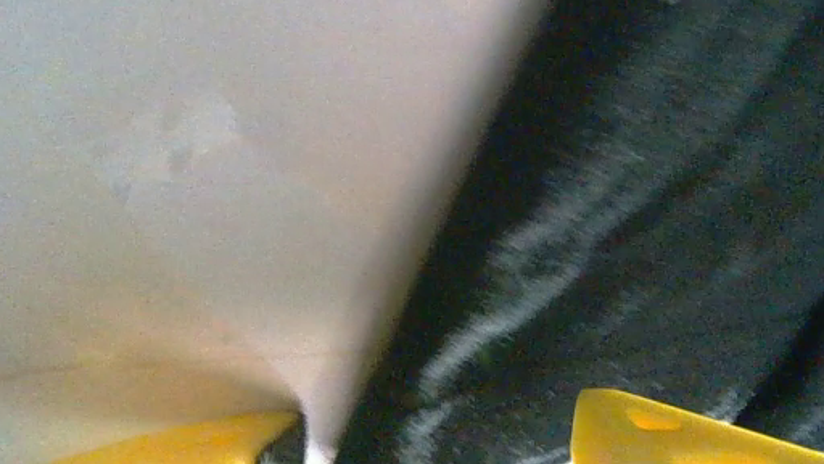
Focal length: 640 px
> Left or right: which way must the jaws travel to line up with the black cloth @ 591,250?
Pretty sure it's right.
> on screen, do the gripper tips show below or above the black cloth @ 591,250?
In the picture, the gripper tips are below the black cloth @ 591,250.
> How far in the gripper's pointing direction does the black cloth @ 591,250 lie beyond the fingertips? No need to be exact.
2cm.
